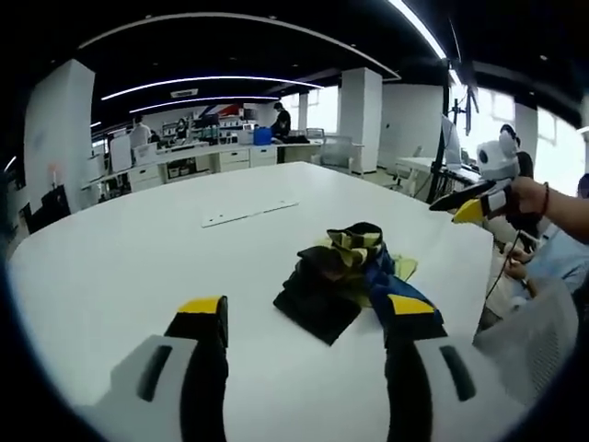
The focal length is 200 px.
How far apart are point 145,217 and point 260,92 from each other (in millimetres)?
7044

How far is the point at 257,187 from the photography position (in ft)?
2.438

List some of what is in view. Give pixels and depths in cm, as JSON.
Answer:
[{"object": "flat strip", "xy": [249, 214], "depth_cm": 52.1}, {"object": "desk", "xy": [138, 249], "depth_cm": 33.5}]

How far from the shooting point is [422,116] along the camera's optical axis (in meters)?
3.619

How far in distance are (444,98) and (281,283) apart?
3.552 feet

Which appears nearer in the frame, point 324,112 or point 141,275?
point 141,275

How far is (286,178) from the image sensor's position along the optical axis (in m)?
0.880

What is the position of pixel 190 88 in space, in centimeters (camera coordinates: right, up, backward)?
(-328.5, 375.4, -403.5)

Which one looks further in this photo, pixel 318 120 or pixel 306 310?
pixel 318 120

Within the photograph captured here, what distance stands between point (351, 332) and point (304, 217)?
34.2 centimetres

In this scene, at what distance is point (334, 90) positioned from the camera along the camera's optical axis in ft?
16.016

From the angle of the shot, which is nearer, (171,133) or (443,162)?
(443,162)

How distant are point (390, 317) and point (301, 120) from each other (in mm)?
6872

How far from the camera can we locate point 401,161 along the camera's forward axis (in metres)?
2.079

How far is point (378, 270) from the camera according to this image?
25.0 centimetres

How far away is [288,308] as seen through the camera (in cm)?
24.7

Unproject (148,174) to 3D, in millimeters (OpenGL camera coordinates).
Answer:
(-1647, 459, -1545)

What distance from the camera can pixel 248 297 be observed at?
26.5 cm
